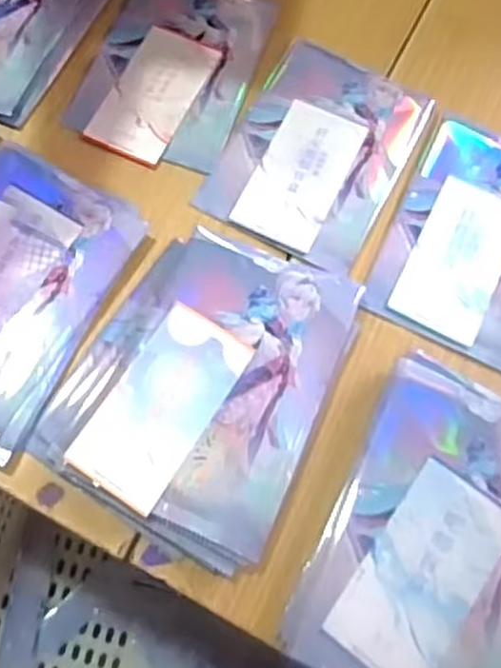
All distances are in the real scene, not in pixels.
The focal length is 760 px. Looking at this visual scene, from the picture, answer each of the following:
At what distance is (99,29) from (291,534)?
393 mm

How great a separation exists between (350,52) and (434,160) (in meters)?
0.110

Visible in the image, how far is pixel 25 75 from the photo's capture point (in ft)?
1.770

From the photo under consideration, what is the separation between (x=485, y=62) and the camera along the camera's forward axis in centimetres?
59.6

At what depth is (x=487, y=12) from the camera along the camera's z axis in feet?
2.000

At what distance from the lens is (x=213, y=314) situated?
0.479 meters

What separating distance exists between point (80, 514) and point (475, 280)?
0.983 ft

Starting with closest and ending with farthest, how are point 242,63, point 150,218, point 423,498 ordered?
point 423,498 → point 150,218 → point 242,63

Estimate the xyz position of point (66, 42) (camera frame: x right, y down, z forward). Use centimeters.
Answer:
(-14.0, -22.3, 55.4)

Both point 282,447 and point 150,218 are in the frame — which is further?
point 150,218

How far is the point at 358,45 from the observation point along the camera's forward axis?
588 millimetres

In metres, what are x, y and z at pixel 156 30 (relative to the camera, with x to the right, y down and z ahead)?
(-0.072, -0.235, 0.568)

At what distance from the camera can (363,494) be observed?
1.476ft

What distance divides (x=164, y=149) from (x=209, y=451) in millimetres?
221

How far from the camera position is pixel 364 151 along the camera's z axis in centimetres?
54.9

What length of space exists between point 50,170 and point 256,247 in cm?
15.1

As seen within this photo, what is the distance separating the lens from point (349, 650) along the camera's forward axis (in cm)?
42.2

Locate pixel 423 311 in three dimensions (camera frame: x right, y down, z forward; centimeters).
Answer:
(11.3, -1.6, 51.1)

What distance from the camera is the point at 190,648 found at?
57.6cm

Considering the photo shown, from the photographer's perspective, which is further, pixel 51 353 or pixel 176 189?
pixel 176 189

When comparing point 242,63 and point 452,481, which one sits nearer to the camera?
point 452,481

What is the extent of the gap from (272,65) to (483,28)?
17.6 cm

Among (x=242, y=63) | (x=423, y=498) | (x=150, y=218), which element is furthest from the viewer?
(x=242, y=63)
